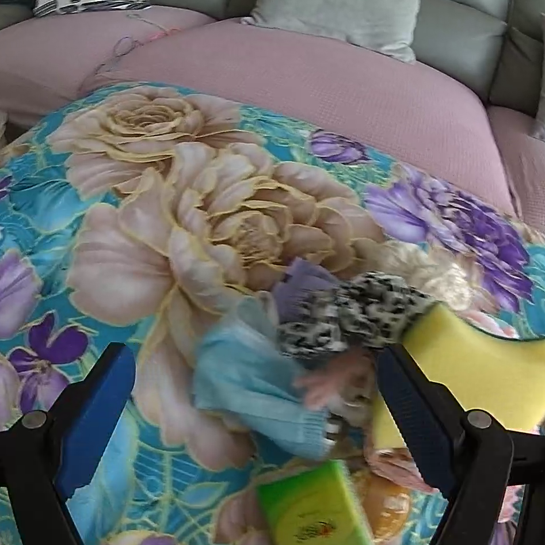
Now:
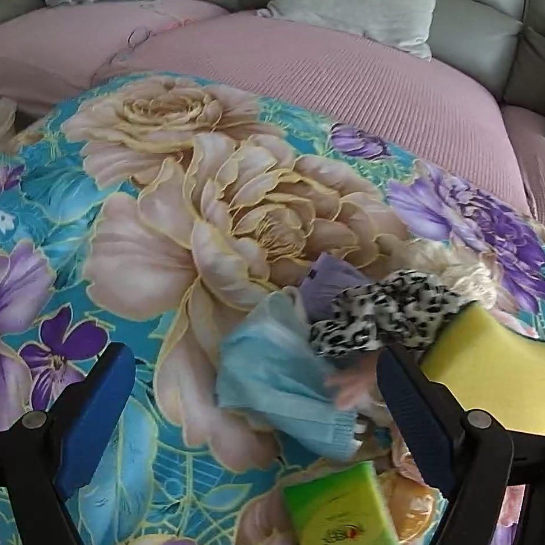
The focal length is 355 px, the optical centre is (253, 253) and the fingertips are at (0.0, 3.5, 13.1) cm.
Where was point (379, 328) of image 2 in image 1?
[343, 330]
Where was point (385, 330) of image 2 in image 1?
[348, 331]
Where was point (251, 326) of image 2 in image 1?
[223, 330]
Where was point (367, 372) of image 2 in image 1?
[334, 372]
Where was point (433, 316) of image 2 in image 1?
[396, 317]
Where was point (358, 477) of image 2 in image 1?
[327, 475]
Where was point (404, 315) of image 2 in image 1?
[367, 316]
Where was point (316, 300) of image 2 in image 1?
[290, 303]
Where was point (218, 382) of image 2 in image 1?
[194, 383]
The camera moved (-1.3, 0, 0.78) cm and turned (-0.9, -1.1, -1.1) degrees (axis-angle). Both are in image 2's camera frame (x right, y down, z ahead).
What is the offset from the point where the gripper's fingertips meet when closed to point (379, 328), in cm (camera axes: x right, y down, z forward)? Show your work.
Same point in image 1: (343, 330)
Lens distortion: too large to triangulate
Depth by eye ≈ 14.6 cm
Right of the camera ≈ 5.5 cm
Down from the camera ≈ 3.3 cm
Offset = (right, down, depth) − fingertips = (5.5, 3.3, 14.6) − (0.0, 3.5, 13.1) = (5.5, -0.2, 1.5) cm
Between the fingers? no
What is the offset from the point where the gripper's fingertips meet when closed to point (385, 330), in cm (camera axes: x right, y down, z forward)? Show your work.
Same point in image 1: (348, 331)
Lens distortion: too large to triangulate
Depth by eye ≈ 14.5 cm
Right of the camera ≈ 5.8 cm
Down from the camera ≈ 3.4 cm
Offset = (right, down, depth) − fingertips = (5.8, 3.4, 14.5) − (0.0, 3.5, 13.1) = (5.8, -0.1, 1.4) cm
Between the fingers? no
